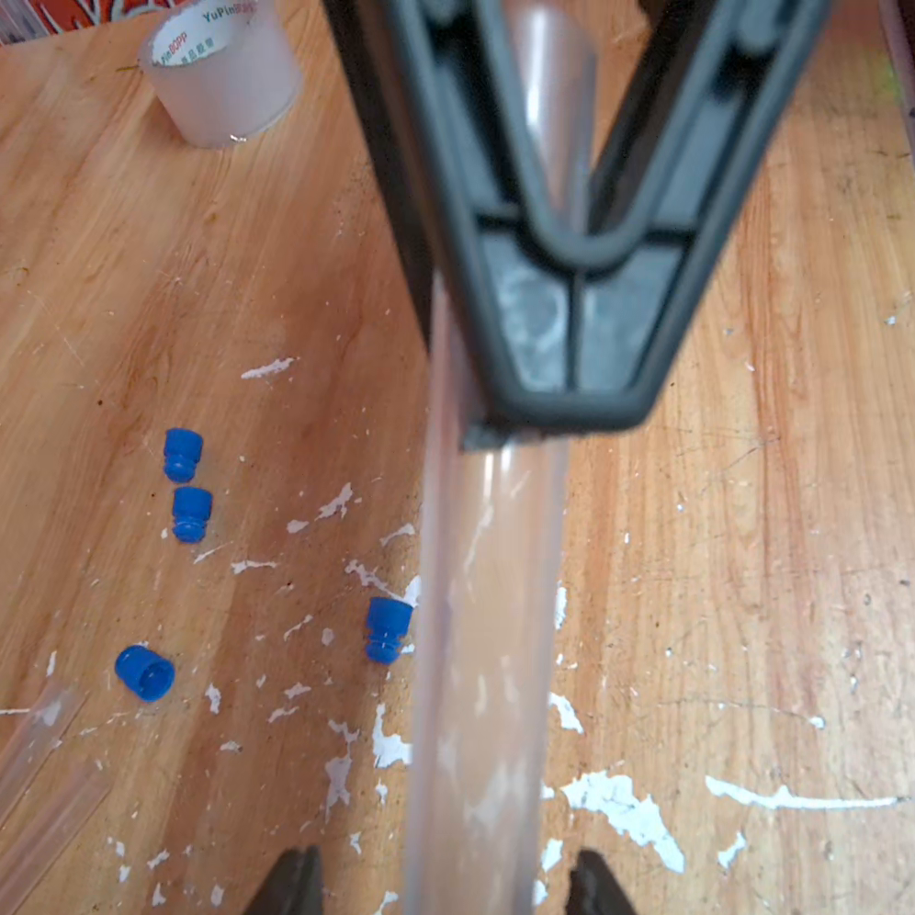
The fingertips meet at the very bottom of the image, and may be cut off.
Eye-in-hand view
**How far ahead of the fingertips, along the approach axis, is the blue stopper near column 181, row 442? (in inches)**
8.4 inches

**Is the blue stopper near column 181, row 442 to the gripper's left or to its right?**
left

